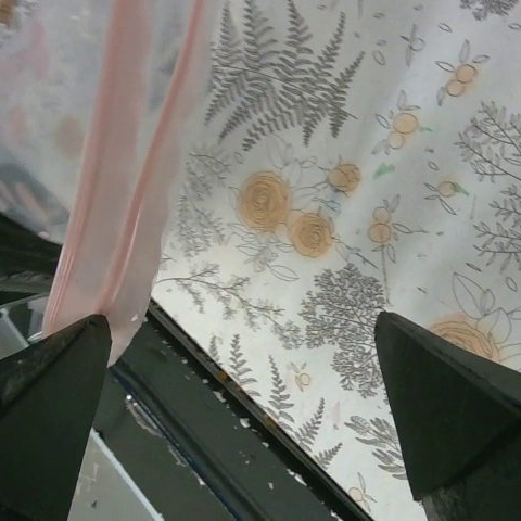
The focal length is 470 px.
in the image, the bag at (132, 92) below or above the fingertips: Above.
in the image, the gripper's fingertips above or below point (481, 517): Above.
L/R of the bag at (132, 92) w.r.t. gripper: Left.
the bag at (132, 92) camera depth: 0.118 m.
